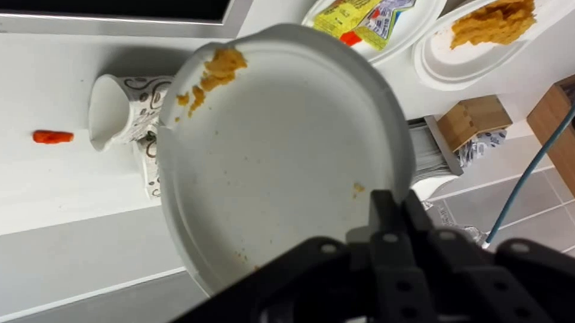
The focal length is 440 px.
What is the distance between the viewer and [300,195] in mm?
196

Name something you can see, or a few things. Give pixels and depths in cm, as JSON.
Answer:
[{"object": "plate", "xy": [290, 150], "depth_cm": 19.4}]

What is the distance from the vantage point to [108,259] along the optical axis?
0.560m

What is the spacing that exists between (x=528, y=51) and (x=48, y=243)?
63.4 cm

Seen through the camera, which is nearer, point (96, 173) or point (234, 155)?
point (234, 155)

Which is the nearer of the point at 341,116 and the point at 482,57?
the point at 341,116

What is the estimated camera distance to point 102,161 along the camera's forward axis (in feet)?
1.507

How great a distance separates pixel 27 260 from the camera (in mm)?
532

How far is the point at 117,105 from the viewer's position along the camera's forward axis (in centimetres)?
34.0

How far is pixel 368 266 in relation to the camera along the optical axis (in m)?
0.113

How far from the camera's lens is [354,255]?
12.6 centimetres

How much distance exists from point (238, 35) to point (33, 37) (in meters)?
0.146

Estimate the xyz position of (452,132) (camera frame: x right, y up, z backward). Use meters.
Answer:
(0.233, 0.041, -0.609)

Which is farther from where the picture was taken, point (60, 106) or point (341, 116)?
point (60, 106)

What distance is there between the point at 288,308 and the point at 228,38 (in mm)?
293

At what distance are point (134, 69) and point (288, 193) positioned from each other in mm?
218

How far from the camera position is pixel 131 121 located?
0.334m

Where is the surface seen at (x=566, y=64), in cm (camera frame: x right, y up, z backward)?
(39.6, 13.8, -60.6)
